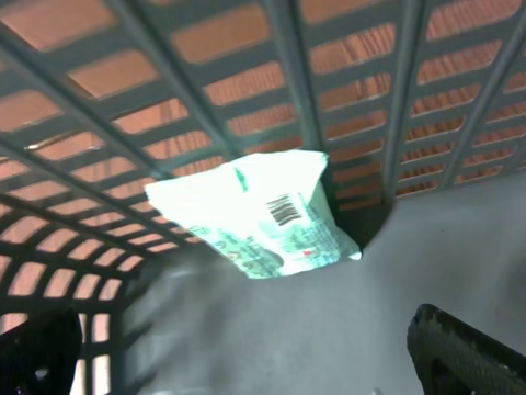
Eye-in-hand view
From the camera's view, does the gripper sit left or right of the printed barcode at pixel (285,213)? Left.
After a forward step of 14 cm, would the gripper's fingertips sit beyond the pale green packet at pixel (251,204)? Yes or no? Yes.
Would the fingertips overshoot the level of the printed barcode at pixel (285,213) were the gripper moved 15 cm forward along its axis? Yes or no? Yes.
